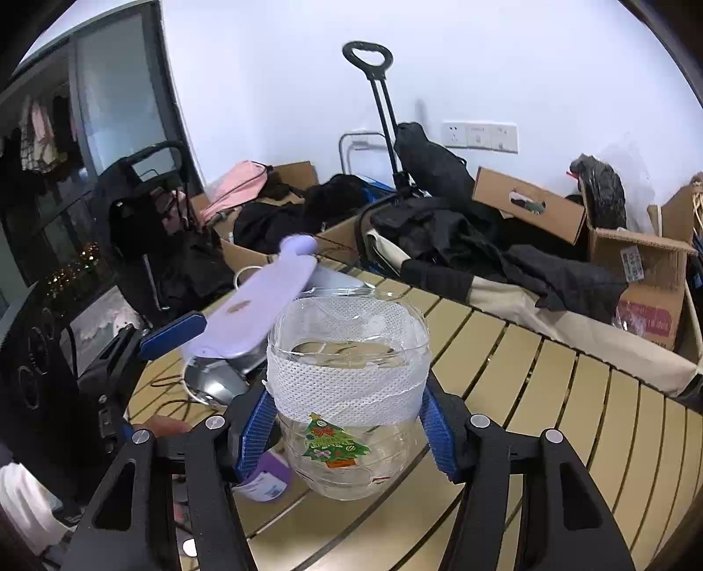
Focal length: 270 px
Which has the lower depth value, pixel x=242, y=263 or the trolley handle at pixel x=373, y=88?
the trolley handle at pixel x=373, y=88
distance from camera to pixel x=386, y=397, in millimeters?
84 millimeters
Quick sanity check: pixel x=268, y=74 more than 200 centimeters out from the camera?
no
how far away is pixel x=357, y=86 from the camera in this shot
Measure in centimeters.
80.0 centimeters
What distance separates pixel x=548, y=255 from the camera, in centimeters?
30.2 centimeters
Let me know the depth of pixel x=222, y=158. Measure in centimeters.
139.0 centimeters
